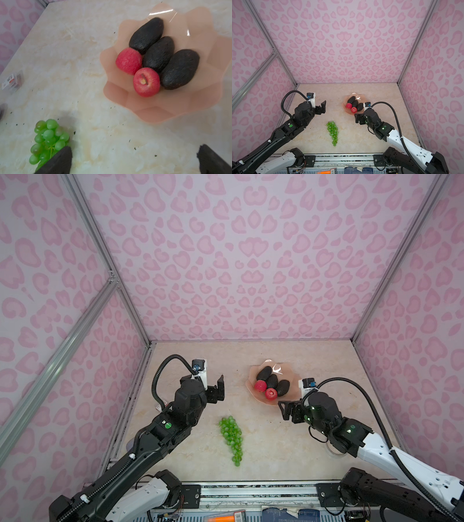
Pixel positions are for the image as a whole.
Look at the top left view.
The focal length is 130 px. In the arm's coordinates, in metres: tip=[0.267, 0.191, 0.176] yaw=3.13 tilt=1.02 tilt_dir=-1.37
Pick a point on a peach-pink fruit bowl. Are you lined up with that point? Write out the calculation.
Peach-pink fruit bowl: pixel (210, 73)
Going straight down, the gripper lands at: (163, 155)
Offset right in the image ≈ 0.102 m
Offset up in the image ≈ 0.119 m
Image right, in the arm's axes = (cos(yaw), sin(yaw)) = (cos(3.13), sin(3.13)) = (-1.000, 0.012)
Image up, in the arm's axes = (-sin(yaw), cos(yaw)) = (-0.012, -1.000)
Move = offset right × image right + offset up × image up = 0.102 × (-1.000, 0.012) + 0.119 × (-0.012, -1.000) = (-0.103, -0.118) m
New position = tip + move = (0.267, 0.191) + (-0.103, -0.118) = (0.164, 0.073) m
Length of the move = √((-0.103)² + (-0.118)²) = 0.157 m
Lined up (within 0.02 m)? 0.157 ≥ 0.02, so no
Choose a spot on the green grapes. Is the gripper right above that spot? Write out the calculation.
Green grapes: pixel (46, 141)
Going straight down, the gripper lands at: (163, 155)
Offset right in the image ≈ -0.219 m
Offset up in the image ≈ 0.024 m
Image right, in the arm's axes = (cos(yaw), sin(yaw)) = (cos(3.13), sin(3.13)) = (-1.000, 0.012)
Image up, in the arm's axes = (-sin(yaw), cos(yaw)) = (-0.012, -1.000)
Move = offset right × image right + offset up × image up = -0.219 × (-1.000, 0.012) + 0.024 × (-0.012, -1.000) = (0.219, -0.027) m
New position = tip + move = (0.267, 0.191) + (0.219, -0.027) = (0.486, 0.164) m
Length of the move = √(0.219² + (-0.027)²) = 0.221 m
Lined up (within 0.02 m)? 0.221 ≥ 0.02, so no
